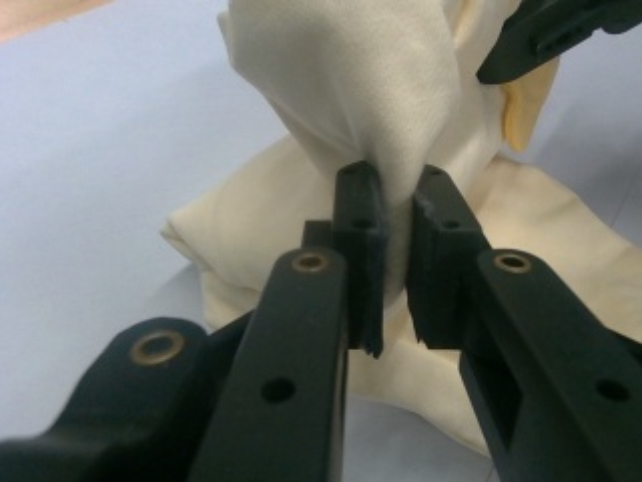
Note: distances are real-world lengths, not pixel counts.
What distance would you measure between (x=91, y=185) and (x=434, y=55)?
0.529 ft

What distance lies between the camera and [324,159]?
0.120m

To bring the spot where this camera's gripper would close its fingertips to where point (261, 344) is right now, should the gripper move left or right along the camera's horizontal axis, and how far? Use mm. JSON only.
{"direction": "left", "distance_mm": 22}

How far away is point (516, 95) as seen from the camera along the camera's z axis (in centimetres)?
17.1

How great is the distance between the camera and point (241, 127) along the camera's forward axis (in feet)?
0.736

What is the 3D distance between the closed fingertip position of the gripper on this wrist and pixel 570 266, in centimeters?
12.0

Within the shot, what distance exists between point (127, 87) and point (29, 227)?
0.090 m

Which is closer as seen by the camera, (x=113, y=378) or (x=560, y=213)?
(x=113, y=378)

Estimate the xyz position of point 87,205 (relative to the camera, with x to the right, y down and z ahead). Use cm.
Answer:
(-9.8, -1.5, 19.1)

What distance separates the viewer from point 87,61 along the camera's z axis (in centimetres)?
23.9

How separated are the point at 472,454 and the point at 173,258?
5.35 inches

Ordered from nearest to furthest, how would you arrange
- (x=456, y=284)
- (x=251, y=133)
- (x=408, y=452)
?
(x=456, y=284), (x=408, y=452), (x=251, y=133)

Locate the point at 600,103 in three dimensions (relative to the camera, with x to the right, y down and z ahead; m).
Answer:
(0.181, -0.089, 0.267)

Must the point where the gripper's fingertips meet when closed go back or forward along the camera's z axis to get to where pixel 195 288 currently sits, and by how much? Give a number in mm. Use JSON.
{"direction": "forward", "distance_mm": 68}

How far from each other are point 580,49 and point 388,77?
0.291 m

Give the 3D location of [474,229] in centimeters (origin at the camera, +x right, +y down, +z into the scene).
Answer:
(2.9, -0.2, 8.1)

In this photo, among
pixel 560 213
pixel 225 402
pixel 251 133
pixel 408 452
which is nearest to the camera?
pixel 225 402

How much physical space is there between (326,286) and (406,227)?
0.038 metres

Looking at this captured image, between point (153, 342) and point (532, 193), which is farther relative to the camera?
point (532, 193)

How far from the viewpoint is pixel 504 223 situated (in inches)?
7.45

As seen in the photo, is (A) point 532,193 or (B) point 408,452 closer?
(B) point 408,452

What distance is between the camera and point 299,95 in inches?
4.08

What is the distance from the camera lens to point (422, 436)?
0.498 feet

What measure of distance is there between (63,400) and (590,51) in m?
0.371

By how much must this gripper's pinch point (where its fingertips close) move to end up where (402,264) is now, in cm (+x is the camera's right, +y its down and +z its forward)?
(0.6, 1.0, -0.3)

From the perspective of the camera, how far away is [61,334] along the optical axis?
16.1cm

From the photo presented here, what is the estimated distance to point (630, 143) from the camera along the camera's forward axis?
0.815 ft
